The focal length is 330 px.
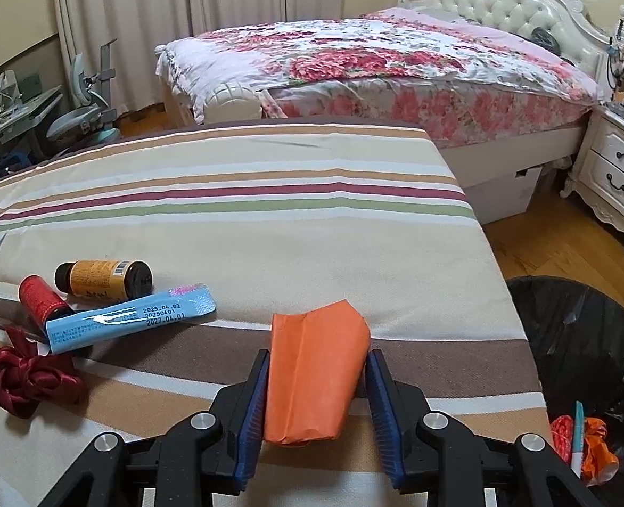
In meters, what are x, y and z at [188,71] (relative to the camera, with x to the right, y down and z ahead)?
(-0.295, -0.438, 0.659)

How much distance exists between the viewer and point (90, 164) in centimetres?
32.1

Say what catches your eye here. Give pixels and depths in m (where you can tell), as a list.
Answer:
- yellow-labelled brown bottle [105,276]: 0.154 m
- black-lined trash bin [602,340]
- red bottle [41,297]: 0.143 m
- striped tablecloth [214,201]: 0.232 m
- floral bed [374,63]: 0.605 m
- red ribbon bow [27,377]

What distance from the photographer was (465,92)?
2.254 ft

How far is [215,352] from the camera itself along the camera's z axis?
14.3 centimetres

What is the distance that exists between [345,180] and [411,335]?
0.137 m

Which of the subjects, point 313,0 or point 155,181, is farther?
point 313,0

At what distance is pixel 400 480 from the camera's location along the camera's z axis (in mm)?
60

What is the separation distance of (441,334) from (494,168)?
103.8 centimetres

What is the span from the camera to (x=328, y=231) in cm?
20.0

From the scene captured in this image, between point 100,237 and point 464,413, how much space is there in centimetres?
25.8

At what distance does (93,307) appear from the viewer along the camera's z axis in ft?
0.534

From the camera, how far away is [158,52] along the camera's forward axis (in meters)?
1.639

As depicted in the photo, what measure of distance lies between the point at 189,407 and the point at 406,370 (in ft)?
0.315

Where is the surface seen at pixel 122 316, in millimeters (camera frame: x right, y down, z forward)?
(-91, 28, 137)

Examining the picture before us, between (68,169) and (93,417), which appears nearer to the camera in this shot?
(93,417)

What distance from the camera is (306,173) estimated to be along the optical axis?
25.3cm
